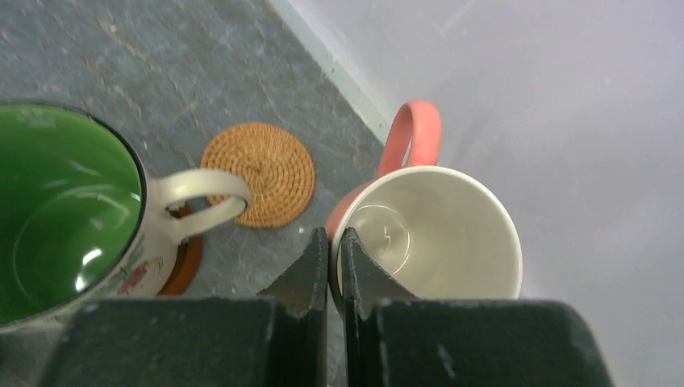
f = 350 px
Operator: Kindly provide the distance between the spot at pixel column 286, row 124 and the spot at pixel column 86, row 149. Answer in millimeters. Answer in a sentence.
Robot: Measured in 3D, the distance from the spot at pixel column 286, row 124 to the spot at pixel column 86, row 149 is 174 mm.
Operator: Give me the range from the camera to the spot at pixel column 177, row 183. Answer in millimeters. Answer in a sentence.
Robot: The spot at pixel column 177, row 183 appears at a camera distance of 184 mm.
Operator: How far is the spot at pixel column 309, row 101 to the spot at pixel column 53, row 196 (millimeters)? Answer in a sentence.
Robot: Measured in 3D, the distance from the spot at pixel column 309, row 101 to the spot at pixel column 53, row 196 is 222 mm.
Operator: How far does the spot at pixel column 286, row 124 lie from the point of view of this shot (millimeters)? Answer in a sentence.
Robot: The spot at pixel column 286, row 124 lies at roughly 334 mm from the camera.
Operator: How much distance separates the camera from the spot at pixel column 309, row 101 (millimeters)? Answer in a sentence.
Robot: Seen from the camera, the spot at pixel column 309, row 101 lies at a depth of 350 mm.
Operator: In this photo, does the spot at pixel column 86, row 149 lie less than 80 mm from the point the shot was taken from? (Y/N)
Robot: N
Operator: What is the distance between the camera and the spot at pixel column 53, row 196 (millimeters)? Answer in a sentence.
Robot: From the lens, the spot at pixel column 53, row 196 is about 231 mm away.
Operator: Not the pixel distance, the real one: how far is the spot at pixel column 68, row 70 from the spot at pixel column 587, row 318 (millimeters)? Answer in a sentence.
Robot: The distance of the spot at pixel column 68, row 70 from the spot at pixel column 587, row 318 is about 510 mm.
